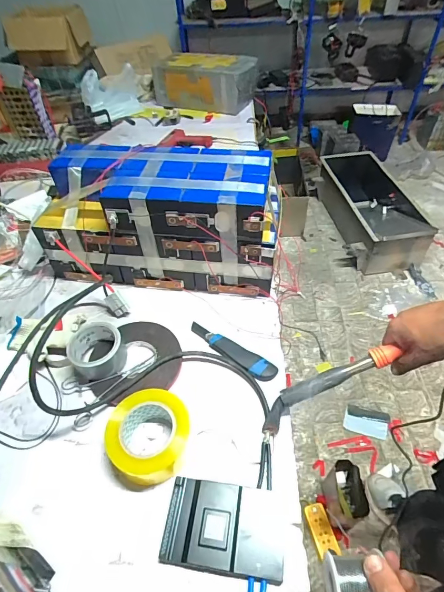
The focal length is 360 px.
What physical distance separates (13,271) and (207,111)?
1044mm

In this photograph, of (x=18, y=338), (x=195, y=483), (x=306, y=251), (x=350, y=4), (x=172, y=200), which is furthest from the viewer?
(x=350, y=4)

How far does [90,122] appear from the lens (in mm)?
1356

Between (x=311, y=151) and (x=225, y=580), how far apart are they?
263.0 cm

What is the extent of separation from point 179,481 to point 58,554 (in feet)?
0.60

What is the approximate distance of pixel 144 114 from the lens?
4.963 ft

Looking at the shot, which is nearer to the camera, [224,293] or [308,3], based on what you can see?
[224,293]

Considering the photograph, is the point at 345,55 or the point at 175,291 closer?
the point at 175,291

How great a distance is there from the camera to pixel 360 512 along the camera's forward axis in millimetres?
1060

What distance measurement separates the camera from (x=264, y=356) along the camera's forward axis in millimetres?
675

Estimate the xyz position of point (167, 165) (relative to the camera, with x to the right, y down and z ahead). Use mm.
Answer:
(-108, -257, 701)

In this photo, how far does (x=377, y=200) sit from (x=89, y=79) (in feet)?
5.08

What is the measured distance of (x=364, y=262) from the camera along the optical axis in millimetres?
1727

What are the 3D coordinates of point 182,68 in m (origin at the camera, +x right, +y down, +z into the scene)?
(-0.159, -0.926, 1.442)

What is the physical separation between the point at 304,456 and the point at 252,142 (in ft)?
3.69

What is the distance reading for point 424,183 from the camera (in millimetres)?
2260

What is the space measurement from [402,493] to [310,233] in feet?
4.38

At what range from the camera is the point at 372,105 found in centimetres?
236.5

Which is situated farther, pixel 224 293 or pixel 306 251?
pixel 306 251

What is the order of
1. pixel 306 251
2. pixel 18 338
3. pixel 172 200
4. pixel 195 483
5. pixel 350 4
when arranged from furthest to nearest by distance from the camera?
pixel 350 4
pixel 306 251
pixel 18 338
pixel 172 200
pixel 195 483

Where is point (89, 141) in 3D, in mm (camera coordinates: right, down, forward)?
(-511, -598, 1372)

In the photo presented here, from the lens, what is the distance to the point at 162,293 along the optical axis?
79.0cm

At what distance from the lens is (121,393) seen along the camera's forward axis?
617 mm
